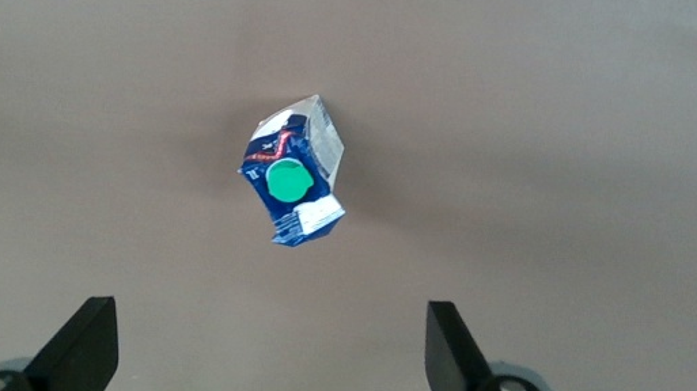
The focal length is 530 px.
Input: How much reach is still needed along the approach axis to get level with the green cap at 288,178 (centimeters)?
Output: 23.3
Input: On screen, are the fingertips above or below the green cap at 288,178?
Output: Below.
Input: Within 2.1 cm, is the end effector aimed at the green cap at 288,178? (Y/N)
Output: Y.
